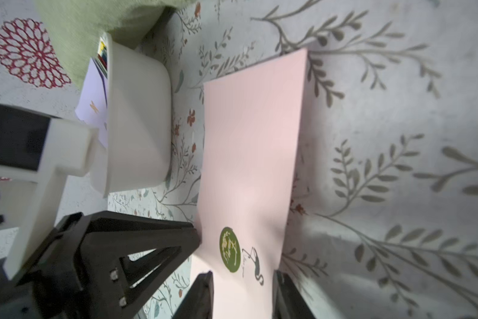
1. In the approach direction, what's the distance between the fingertips and the round green-gold seal? Roughly is fine.
Around 5 cm to go.
2. Determine whether the gripper is lined up with the round green-gold seal to a tolerance of 1 cm. Answer yes or no.
No
